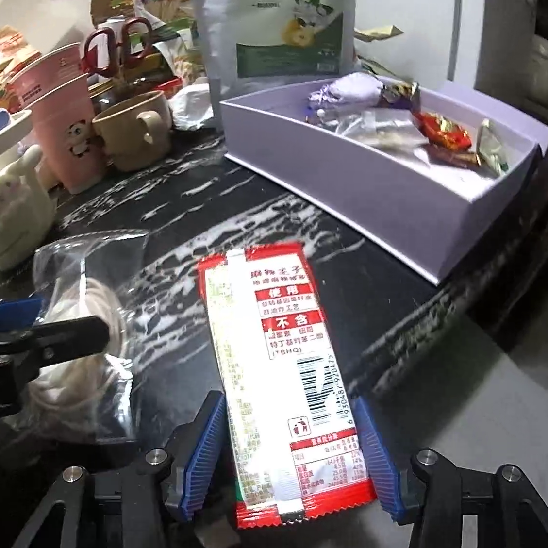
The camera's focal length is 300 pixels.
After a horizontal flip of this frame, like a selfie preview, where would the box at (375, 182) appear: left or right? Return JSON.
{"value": "left"}
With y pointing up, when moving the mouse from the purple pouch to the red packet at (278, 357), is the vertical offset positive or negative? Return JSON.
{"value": "negative"}
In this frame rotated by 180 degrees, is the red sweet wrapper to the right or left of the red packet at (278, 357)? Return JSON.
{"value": "left"}
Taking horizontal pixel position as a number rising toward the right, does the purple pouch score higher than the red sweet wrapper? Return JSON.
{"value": "no"}
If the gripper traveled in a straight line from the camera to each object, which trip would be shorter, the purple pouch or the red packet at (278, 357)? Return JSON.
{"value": "the red packet"}
